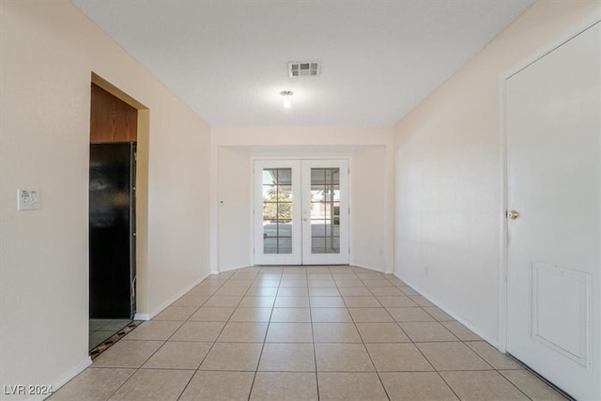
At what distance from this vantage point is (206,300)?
137 inches

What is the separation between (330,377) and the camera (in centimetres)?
191

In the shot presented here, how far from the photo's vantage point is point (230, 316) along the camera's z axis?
9.67ft

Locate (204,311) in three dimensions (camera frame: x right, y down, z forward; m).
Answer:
(-1.05, 1.21, 3.11)

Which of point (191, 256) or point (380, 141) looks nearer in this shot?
point (191, 256)

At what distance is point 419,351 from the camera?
225cm

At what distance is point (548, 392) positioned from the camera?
176cm

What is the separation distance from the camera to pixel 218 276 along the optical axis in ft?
15.1

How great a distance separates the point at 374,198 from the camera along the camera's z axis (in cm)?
502

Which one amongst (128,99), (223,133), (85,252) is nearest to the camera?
(85,252)

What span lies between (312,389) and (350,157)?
4.22 m

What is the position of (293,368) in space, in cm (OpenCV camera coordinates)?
(-5, 119, 202)

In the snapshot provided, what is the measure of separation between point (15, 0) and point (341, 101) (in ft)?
9.70

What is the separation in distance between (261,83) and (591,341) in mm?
3261

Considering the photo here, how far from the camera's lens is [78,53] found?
6.55ft

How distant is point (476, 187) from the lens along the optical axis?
2.55 metres

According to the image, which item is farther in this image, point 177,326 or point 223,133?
point 223,133

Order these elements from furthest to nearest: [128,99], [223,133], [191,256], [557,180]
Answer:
1. [223,133]
2. [191,256]
3. [128,99]
4. [557,180]

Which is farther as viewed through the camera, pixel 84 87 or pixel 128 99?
pixel 128 99

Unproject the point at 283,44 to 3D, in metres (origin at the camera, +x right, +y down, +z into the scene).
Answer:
(-0.14, -1.30, 2.38)

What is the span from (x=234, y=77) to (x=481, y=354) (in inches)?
131

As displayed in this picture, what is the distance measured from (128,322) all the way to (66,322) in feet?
3.46

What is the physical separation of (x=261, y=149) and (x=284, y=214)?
128 cm
